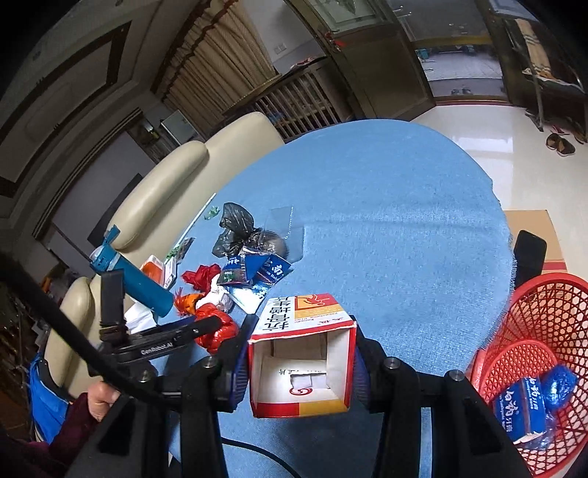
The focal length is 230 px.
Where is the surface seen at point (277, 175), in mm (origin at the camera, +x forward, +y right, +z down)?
(571, -52, -223)

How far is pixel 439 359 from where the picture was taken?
14.3 cm

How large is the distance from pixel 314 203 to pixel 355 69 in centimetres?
167.6

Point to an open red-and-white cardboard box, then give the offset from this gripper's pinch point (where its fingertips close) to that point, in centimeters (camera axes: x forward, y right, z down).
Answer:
(301, 368), offset (-3.1, 0.1, 1.5)

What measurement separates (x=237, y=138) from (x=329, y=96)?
1.304 metres

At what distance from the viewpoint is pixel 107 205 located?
2.983 metres

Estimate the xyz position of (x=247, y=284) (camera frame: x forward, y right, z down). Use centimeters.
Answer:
(29.1, -6.5, 3.4)

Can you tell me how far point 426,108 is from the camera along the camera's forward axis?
1586 millimetres

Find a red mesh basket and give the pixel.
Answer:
(544, 331)

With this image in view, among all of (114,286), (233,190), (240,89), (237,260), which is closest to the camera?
(114,286)

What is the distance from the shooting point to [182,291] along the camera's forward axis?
0.470 m

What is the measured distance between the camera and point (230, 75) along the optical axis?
234.5 centimetres

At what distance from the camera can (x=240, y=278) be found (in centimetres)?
28.9

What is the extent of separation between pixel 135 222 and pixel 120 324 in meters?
0.661

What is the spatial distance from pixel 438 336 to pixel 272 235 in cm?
24.2

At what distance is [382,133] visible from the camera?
1.397ft

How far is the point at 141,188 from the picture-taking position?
0.657m

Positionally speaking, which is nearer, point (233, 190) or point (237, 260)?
point (237, 260)

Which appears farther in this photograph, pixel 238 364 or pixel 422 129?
pixel 422 129
